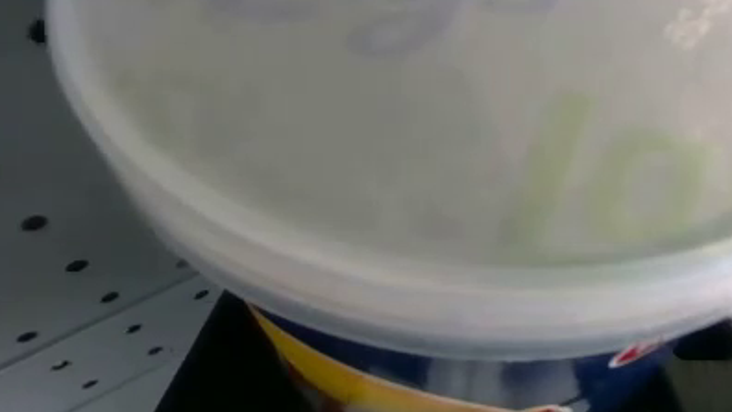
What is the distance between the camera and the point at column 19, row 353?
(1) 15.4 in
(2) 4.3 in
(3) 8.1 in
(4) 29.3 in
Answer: 3
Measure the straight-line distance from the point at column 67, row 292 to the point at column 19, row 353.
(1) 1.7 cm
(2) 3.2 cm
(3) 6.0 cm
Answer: 2
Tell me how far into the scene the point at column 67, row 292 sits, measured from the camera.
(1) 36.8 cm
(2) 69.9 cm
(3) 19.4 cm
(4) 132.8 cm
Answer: 3
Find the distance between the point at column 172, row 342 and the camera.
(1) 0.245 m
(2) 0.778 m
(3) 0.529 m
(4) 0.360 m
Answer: 1
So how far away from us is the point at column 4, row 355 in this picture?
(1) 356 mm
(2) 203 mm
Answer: 2
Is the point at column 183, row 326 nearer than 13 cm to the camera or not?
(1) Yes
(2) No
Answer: 2
